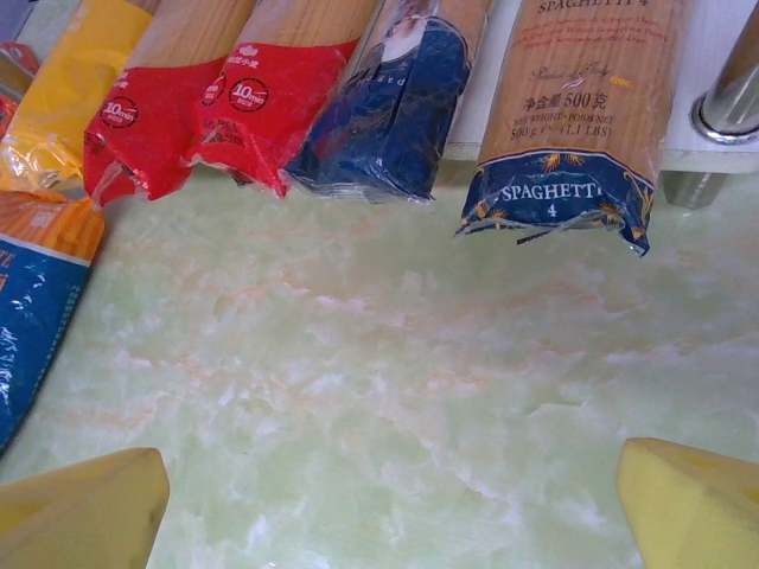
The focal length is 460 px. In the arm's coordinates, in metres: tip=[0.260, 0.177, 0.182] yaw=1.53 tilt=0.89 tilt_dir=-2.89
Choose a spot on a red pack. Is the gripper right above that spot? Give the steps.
Red pack: pixel (256, 113)
Spot straight below the gripper: (499, 474)
Offset right in the image ≈ -0.091 m
Offset up in the image ≈ 0.176 m
Image right, in the arm's axes = (cos(yaw), sin(yaw)) = (cos(1.53), sin(1.53)) = (0.041, 0.999)
Image up, in the arm's axes = (-sin(yaw), cos(yaw)) = (-0.999, 0.041)
Move = offset right · image right + offset up · image up = -0.091 · (0.041, 0.999) + 0.176 · (-0.999, 0.041) = (-0.180, -0.084) m
Target = tip + move = (0.260, 0.177) + (-0.180, -0.084) = (0.080, 0.093) m
Distance to move = √((-0.180)² + (-0.084)²) = 0.199 m
Lined up (within 0.02 m)? 0.199 ≥ 0.02, so no
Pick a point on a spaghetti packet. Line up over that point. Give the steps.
Spaghetti packet: pixel (571, 157)
Spot straight below the gripper: (499, 474)
Offset right in the image ≈ 0.052 m
Offset up in the image ≈ 0.112 m
Image right, in the arm's axes = (cos(yaw), sin(yaw)) = (cos(1.53), sin(1.53)) = (0.041, 0.999)
Image up, in the arm's axes = (-sin(yaw), cos(yaw)) = (-0.999, 0.041)
Move = offset right · image right + offset up · image up = 0.052 · (0.041, 0.999) + 0.112 · (-0.999, 0.041) = (-0.110, 0.057) m
Target = tip + move = (0.260, 0.177) + (-0.110, 0.057) = (0.150, 0.234) m
Distance to move = √((-0.110)² + 0.057²) = 0.124 m
Lined up to begin with (within 0.02 m)? 0.124 ≥ 0.02, so no
